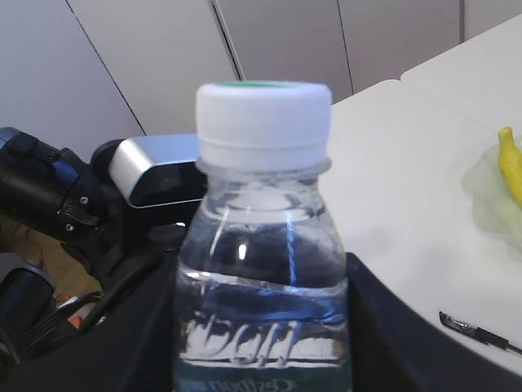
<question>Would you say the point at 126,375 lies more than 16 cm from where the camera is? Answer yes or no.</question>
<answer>no</answer>
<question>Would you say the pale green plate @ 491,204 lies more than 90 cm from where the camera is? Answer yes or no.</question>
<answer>no</answer>
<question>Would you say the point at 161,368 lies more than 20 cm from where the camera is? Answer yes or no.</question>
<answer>no</answer>
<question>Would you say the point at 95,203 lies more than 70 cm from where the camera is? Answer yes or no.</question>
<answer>no</answer>
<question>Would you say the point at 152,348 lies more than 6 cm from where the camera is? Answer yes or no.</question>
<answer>yes</answer>
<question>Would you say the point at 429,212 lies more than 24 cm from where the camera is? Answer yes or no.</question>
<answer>yes</answer>
